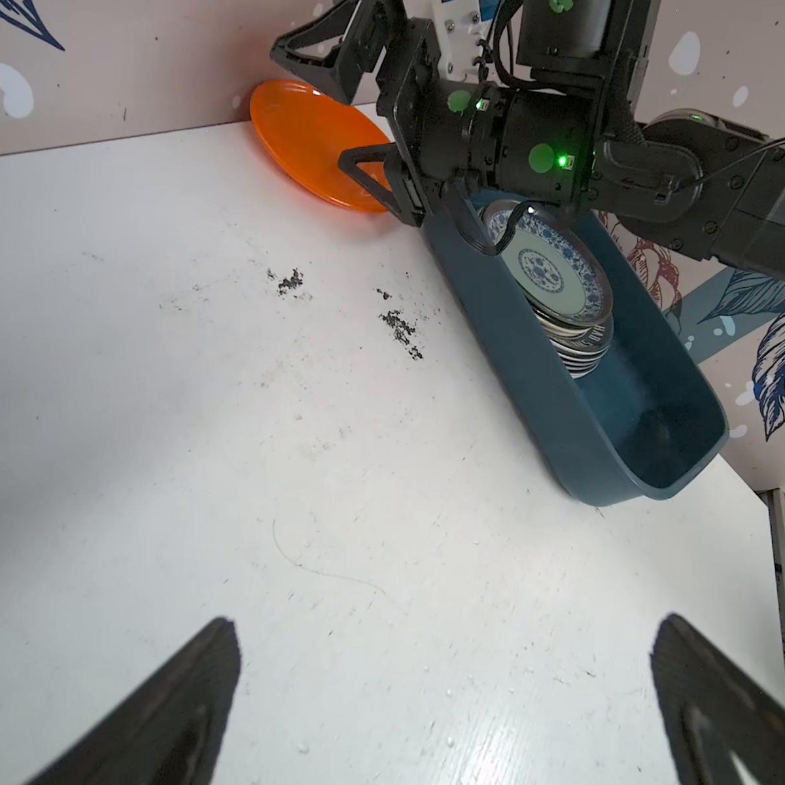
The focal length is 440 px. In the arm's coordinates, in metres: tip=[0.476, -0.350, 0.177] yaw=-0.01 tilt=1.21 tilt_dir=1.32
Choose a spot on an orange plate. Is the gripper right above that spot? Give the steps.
Orange plate: at (305, 126)
Where the gripper would land: (260, 705)
Gap right in the picture ≈ -0.065 m (measured in the arm's xy plane; from this camera angle, the point appears right of the landing spot)
Gap up in the picture ≈ 0.410 m
Picture right, in the arm's axes = (cos(yaw), sin(yaw)) = (cos(-0.01), sin(-0.01)) = (1.000, -0.010)
Picture up, in the arm's axes = (-sin(yaw), cos(yaw)) = (0.010, 1.000)
Move = gap right × picture right + gap up × picture up = -0.065 × (1.000, -0.010) + 0.410 × (0.010, 1.000) = (-0.061, 0.411) m
Target = tip + move = (0.476, -0.350) + (-0.061, 0.411) = (0.415, 0.061) m
Length of the move = √((-0.061)² + 0.411²) = 0.416 m
Lined up (within 0.02 m)? 0.416 ≥ 0.02, so no
